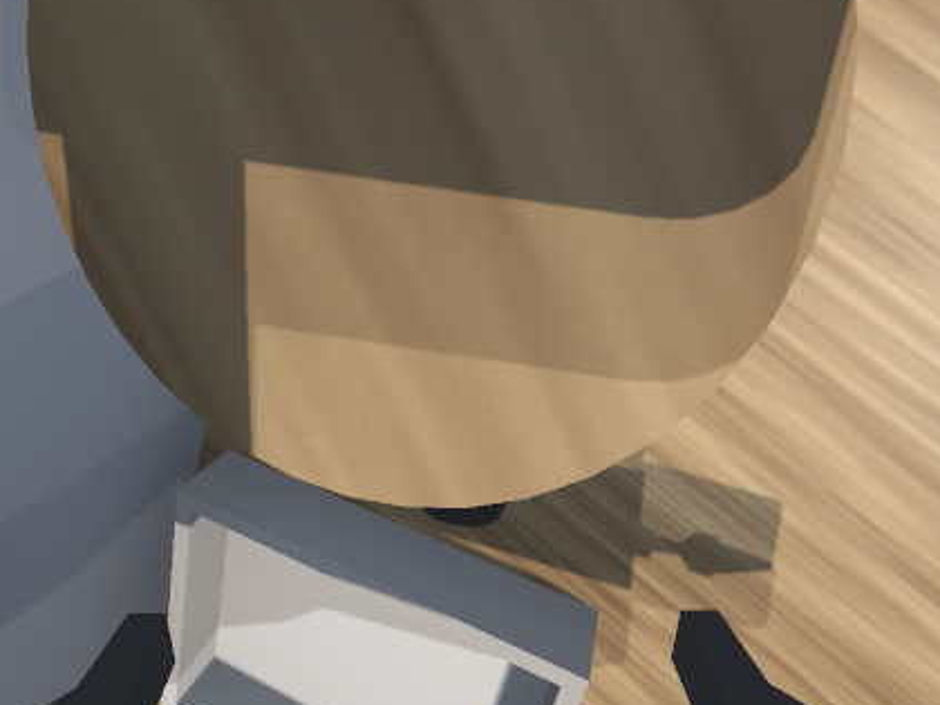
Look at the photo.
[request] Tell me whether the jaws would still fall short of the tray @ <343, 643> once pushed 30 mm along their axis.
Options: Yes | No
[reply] Yes
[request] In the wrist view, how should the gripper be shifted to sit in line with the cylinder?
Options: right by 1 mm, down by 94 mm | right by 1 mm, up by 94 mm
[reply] right by 1 mm, up by 94 mm
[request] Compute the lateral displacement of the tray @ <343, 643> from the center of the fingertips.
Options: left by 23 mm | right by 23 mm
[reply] left by 23 mm
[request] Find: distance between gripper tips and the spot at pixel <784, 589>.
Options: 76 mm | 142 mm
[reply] 76 mm
